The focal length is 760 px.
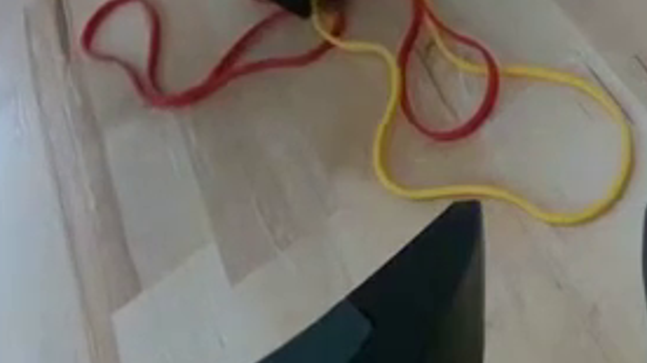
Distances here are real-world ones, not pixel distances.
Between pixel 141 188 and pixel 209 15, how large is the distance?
0.073 m

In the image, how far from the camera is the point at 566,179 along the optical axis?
0.200 metres

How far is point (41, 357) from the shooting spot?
286 mm

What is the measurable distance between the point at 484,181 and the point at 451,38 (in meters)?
0.053

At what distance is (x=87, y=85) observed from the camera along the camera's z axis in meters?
0.336

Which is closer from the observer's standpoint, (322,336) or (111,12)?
(322,336)

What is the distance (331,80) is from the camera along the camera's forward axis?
262 millimetres

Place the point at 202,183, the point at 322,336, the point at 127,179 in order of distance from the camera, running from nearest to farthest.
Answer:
the point at 322,336 → the point at 202,183 → the point at 127,179

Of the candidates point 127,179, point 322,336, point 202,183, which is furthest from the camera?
point 127,179

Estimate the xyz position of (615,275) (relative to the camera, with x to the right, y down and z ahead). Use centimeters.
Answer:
(7.3, 2.4, 18.3)

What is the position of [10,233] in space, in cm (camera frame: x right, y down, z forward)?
(-11.4, 1.8, 32.2)

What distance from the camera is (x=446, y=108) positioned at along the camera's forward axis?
0.231 m

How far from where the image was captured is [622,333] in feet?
0.581

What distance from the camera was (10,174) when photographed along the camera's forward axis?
0.338 m

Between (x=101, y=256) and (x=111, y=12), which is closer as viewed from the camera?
(x=101, y=256)

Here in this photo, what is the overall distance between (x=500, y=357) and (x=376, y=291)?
12.5cm

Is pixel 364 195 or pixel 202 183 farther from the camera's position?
pixel 202 183

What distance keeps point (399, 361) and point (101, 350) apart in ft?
0.732

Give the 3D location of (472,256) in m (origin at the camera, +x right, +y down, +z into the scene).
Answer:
(0.017, 0.009, 0.088)

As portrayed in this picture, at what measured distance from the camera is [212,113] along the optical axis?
0.288m

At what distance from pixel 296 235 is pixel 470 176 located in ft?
0.194

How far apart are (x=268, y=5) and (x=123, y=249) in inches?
3.97

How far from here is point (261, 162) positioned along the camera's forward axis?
0.872 feet
